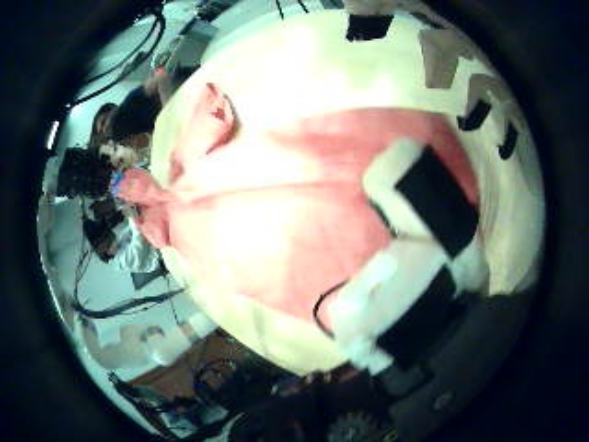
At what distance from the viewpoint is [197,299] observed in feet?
1.290

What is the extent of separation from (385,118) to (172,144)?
0.475 m

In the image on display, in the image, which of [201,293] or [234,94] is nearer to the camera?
[234,94]

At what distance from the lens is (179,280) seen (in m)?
0.472

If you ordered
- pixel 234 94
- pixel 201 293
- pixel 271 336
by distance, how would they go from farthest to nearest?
pixel 201 293 → pixel 271 336 → pixel 234 94

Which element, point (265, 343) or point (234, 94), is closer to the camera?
point (234, 94)

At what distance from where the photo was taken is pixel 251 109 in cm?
14.9

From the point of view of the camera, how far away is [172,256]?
0.441 meters

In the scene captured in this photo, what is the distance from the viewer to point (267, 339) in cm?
23.8

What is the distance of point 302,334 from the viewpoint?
0.185 metres

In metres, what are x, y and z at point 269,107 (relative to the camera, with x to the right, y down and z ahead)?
(-0.024, -0.131, 0.138)

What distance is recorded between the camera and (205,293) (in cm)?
33.2

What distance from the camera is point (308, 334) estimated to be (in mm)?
179

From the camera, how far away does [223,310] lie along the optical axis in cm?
30.0

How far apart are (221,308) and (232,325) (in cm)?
5.9

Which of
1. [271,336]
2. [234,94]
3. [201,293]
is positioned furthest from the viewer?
[201,293]

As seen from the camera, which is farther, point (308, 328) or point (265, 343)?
point (265, 343)

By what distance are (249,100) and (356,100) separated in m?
0.136

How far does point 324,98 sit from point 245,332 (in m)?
0.468

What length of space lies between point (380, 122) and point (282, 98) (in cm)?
10.9

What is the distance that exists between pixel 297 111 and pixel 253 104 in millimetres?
69

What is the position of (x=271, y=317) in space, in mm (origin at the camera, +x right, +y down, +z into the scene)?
(-32, 177, 210)

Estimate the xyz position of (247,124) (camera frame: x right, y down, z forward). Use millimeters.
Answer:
(-55, -121, 156)
